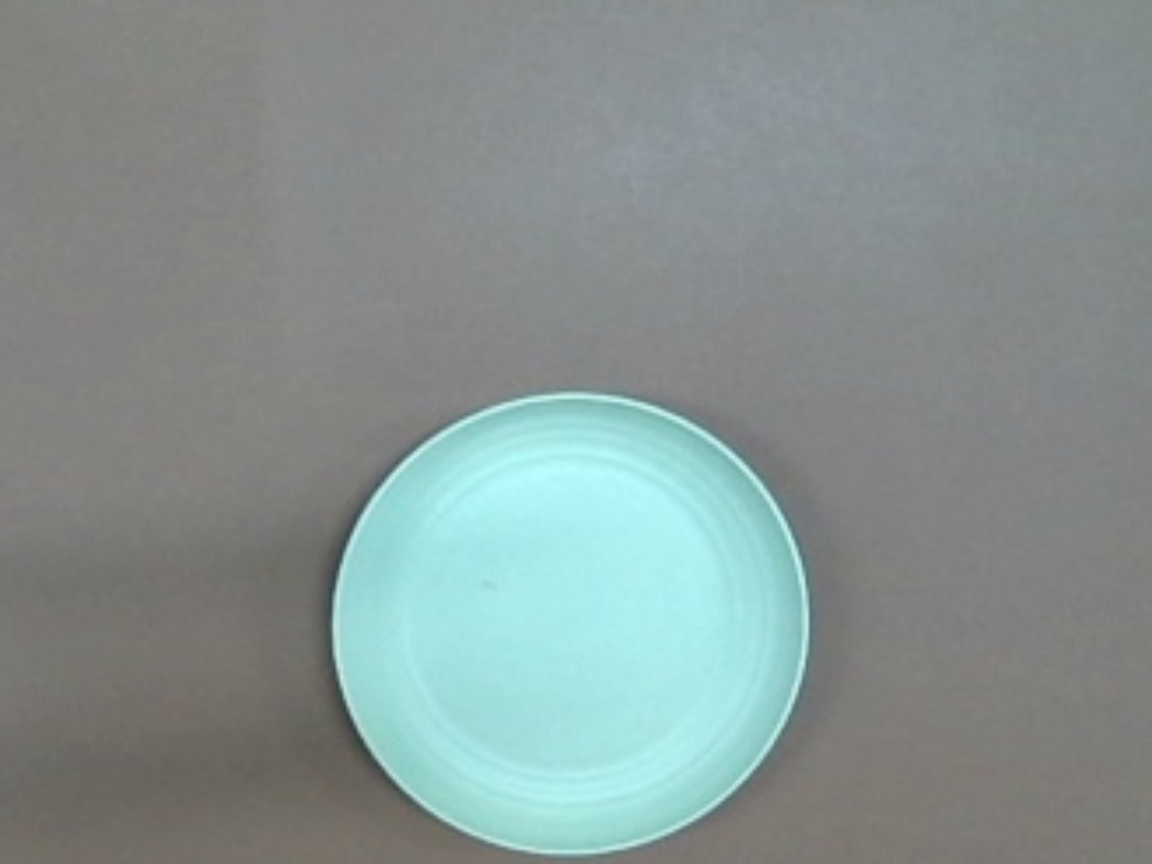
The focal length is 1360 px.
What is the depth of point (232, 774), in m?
0.686
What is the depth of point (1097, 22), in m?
0.605
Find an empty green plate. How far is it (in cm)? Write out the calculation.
Location: (568, 620)
Edges: (403, 791), (737, 457)
Apparent size = sqrt((737 - 403)^2 + (791 - 457)^2) = 472 px
Physical size ≈ 22.7 cm
Distance from the camera = focal length * physical size / apparent size = 1360 * 22.7 / 472 = 65.4 cm
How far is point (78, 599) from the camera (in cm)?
67.1
